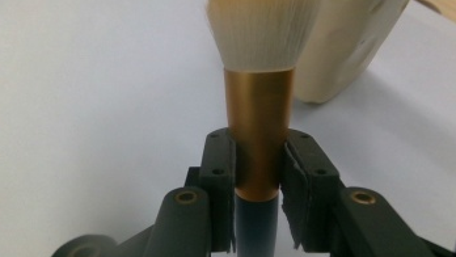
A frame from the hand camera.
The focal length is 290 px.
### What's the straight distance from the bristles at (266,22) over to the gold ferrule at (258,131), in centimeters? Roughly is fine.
3 cm

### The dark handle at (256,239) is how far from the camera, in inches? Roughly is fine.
4 in

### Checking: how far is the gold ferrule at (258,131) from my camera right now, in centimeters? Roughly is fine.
8 cm

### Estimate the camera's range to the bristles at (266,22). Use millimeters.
69 mm

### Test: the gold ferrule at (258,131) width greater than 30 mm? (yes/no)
No

